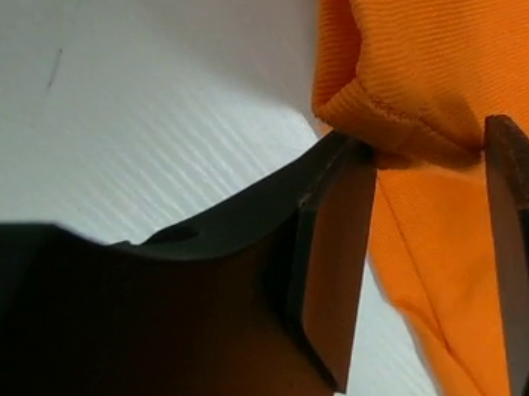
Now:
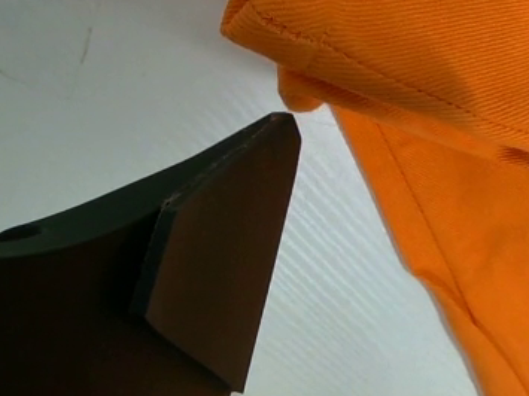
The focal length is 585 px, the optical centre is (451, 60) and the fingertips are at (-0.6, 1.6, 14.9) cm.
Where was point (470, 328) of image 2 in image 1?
[446, 359]
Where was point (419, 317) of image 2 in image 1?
[395, 348]
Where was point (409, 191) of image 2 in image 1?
[393, 219]
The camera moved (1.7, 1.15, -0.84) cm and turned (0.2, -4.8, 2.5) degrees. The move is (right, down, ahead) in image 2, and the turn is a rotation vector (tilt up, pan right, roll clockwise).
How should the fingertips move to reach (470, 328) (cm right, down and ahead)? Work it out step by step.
In image 1: (446, 359)
Lens distortion: small
With the camera's turn undone = (446, 359) rotated by (-0.2, 4.8, -2.5) degrees = (508, 362)
Parallax in x = 508 - 470 = 38 px
Pixels from centre = 508 - 451 = 57 px
Depth = (focal length · move right - pixels from centre · move ahead) / parallax = (585 · 1.7 - 57 · (-0.84)) / 38 = (994.5 - (-47.88)) / 38 = 1042.38 / 38 = 27.4 cm
Right of the camera = (x - centre x) · depth / focal length = (470 - 451) · 27.4 / 585 = 0.9 cm
Down from the camera = (y - centre y) · depth / focal length = (328 - 60) · 27.4 / 585 = 12.6 cm
From the fingertips = (right, down, depth) - fingertips = (0.9, 12.6, 27.4) - (-0.6, 1.6, 14.9) = (1.5, 11.0, 12.5) cm
Would the fingertips close on that exact spot? no
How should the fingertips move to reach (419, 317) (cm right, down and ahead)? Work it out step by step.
In image 1: (395, 348)
Lens distortion: small
With the camera's turn undone = (395, 348) rotated by (-0.2, 4.8, -2.5) degrees = (457, 351)
Parallax in x = 457 - 419 = 38 px
Pixels from centre = 457 - 451 = 6 px
Depth = (focal length · move right - pixels from centre · move ahead) / parallax = (585 · 1.7 - 6 · (-0.84)) / 38 = (994.5 - (-5.04)) / 38 = 999.54 / 38 = 26.3 cm
Right of the camera = (x - centre x) · depth / focal length = (419 - 451) · 26.3 / 585 = -1.4 cm
Down from the camera = (y - centre y) · depth / focal length = (317 - 60) · 26.3 / 585 = 11.6 cm
From the fingertips = (right, down, depth) - fingertips = (-1.4, 11.6, 26.3) - (-0.6, 1.6, 14.9) = (-0.8, 10.0, 11.4) cm
Would the fingertips close on that exact spot? no
